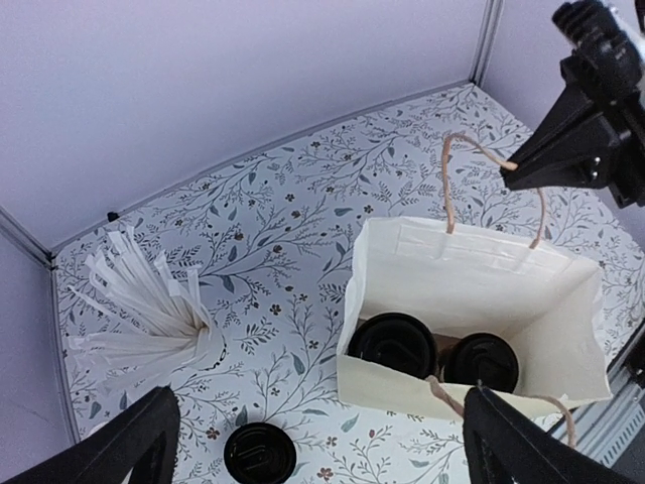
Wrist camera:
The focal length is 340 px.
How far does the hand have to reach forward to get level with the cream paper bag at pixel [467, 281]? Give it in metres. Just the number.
0.195

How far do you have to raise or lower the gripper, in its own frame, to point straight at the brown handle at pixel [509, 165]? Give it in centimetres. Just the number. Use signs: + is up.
+4.4

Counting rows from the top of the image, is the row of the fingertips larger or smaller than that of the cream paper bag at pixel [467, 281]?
larger

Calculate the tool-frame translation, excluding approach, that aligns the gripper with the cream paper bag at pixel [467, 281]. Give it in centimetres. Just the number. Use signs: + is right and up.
[+13.9, -8.2]

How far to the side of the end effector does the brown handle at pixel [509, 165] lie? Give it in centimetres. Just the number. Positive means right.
+12.3

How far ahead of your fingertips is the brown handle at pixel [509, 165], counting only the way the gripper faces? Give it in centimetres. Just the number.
13.6

